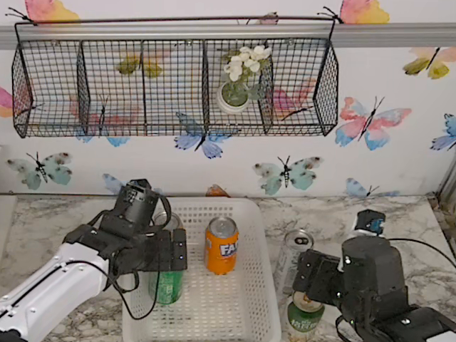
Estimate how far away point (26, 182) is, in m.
1.25
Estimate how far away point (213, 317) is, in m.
1.03
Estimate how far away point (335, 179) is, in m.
1.22
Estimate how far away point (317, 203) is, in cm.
122.4
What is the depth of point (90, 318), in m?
1.03
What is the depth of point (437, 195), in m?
1.26
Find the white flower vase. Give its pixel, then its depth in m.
(245, 69), 0.908 m
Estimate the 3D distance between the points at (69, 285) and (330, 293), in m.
0.37
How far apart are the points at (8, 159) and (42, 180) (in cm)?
8.9
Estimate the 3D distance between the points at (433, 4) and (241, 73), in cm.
36.2
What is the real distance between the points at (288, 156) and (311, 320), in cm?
41.4
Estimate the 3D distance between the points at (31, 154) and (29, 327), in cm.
72.2
